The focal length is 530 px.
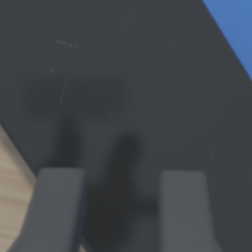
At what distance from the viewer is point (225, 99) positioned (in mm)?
173

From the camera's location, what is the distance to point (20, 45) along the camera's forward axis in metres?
0.17

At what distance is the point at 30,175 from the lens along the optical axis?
17.7 cm

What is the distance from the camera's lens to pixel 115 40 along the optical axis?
0.554ft

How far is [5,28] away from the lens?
0.17 m

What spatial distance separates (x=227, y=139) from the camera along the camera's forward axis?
0.17 meters
